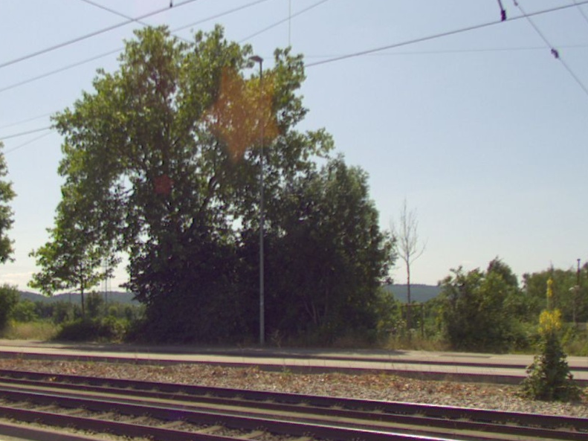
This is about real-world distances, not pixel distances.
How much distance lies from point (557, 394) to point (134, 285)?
24.4m

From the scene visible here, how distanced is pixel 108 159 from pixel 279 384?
18307 mm

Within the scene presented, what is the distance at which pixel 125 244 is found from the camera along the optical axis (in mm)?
34114

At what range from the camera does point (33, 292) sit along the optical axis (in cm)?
3704

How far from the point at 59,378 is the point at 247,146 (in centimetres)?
1673

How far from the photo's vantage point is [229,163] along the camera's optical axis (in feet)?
103

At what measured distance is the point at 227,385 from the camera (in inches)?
595

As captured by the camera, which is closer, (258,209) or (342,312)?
(342,312)

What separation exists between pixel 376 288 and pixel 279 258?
180 inches

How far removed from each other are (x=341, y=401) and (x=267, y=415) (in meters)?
2.23

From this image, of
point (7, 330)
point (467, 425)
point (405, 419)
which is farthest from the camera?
point (7, 330)

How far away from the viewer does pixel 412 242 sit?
29948 mm

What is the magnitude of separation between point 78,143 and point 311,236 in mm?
11138

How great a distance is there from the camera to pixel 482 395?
44.8 feet

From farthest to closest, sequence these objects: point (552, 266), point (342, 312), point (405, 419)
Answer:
point (342, 312) → point (552, 266) → point (405, 419)

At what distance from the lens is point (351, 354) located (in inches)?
1106

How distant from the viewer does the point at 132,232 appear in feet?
108

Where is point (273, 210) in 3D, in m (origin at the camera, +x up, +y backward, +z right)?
(0.43, -33.23, -0.98)

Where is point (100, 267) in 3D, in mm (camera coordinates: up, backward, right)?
(-2207, -35895, -9568)

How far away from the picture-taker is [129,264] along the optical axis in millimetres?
33506

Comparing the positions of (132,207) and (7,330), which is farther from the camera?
(7,330)

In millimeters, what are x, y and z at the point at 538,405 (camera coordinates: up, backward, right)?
(-2937, -12670, 3893)

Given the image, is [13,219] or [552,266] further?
[13,219]
